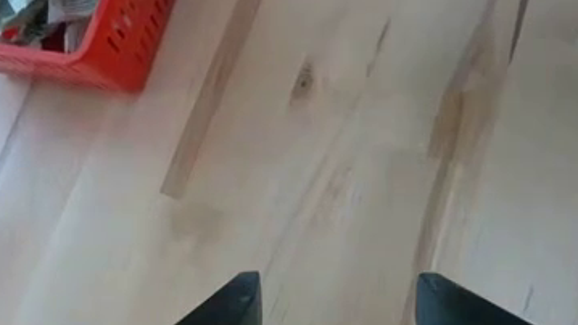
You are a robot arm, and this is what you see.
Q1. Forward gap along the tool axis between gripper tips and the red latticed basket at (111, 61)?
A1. 0.130 metres

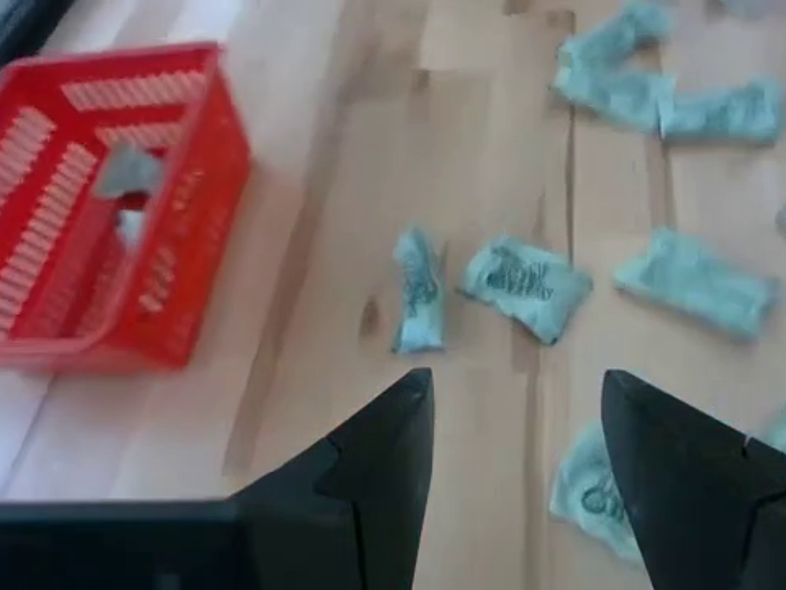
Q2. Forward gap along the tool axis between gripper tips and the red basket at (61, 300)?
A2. 0.137 metres

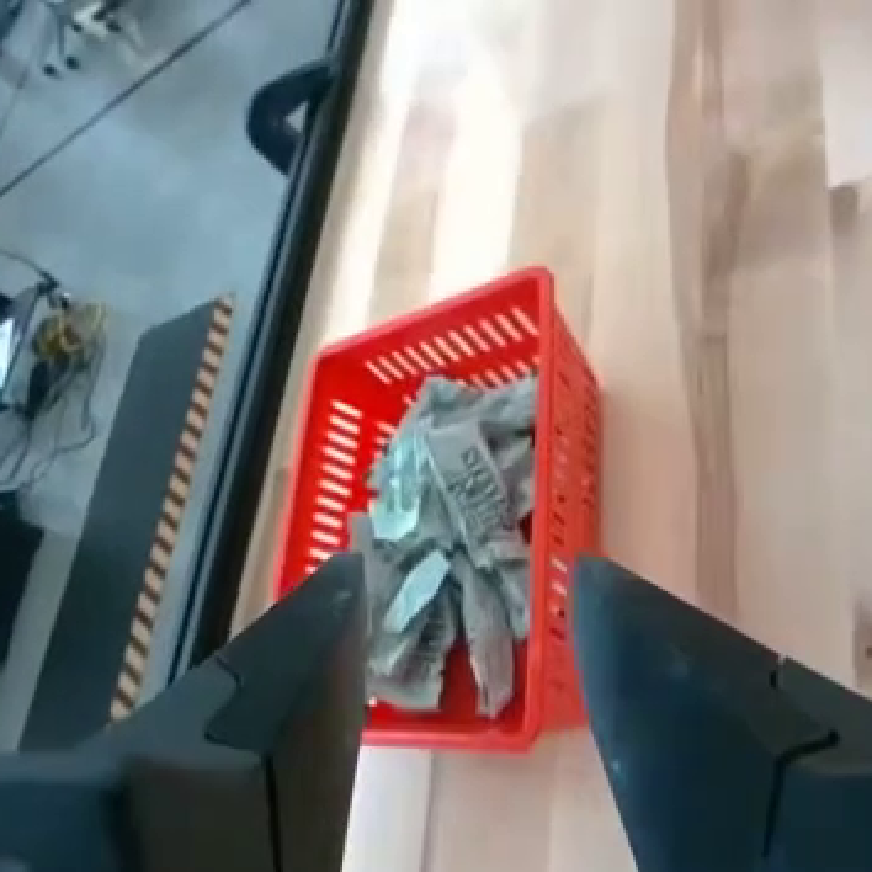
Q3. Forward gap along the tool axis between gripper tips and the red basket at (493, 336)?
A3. 0.191 metres

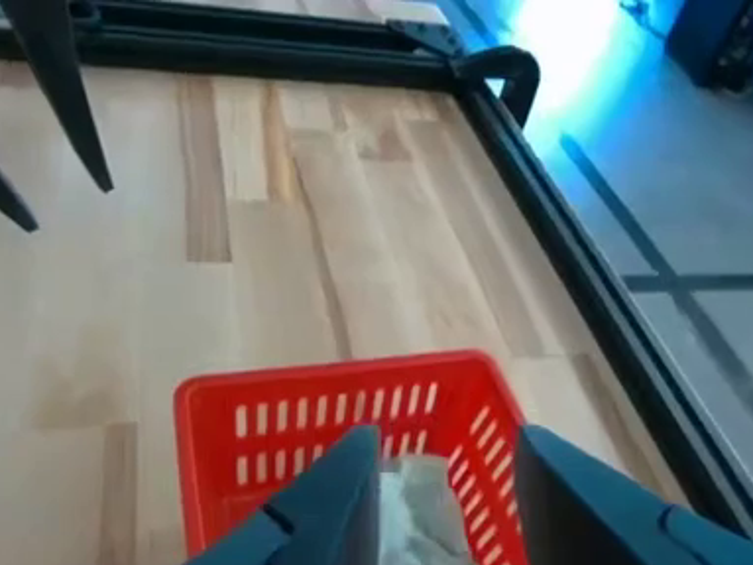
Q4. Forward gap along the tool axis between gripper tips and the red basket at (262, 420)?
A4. 0.104 metres

